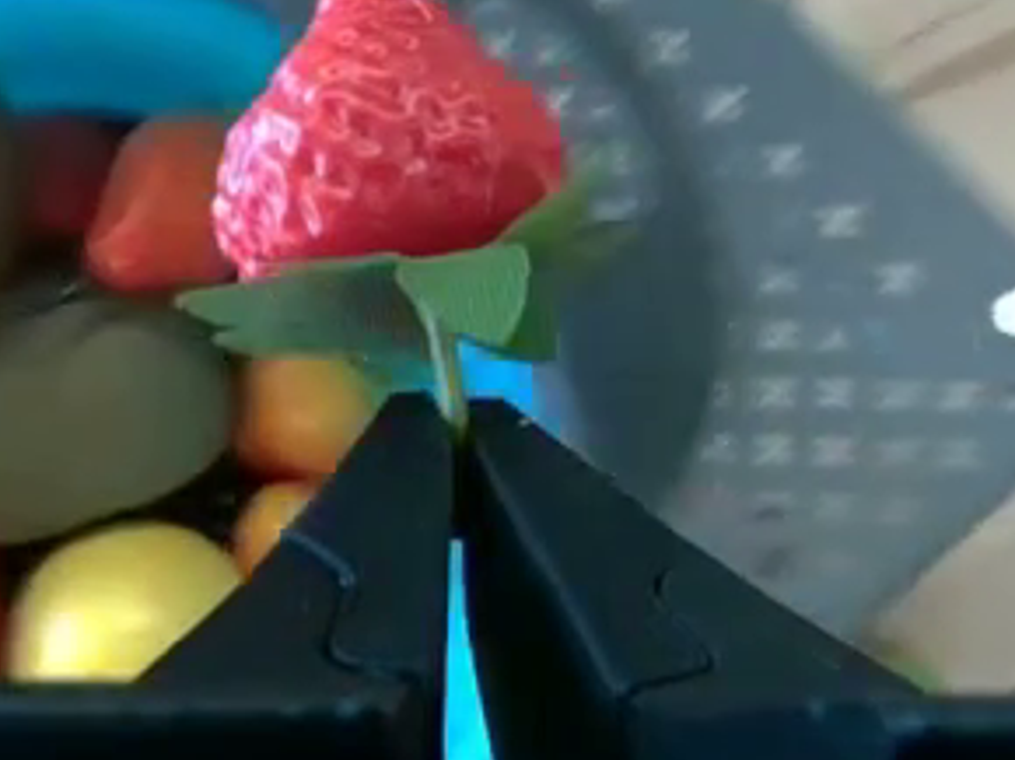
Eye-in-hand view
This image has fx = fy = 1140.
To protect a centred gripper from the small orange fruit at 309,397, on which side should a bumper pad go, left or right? Left
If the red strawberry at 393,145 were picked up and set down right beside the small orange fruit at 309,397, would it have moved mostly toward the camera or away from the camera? Away from the camera
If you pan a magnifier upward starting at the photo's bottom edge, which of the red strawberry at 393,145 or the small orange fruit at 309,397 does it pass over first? The small orange fruit
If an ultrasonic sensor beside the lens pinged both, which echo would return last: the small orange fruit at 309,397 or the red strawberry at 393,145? The small orange fruit
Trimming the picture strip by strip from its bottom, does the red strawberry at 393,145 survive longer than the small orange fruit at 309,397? Yes
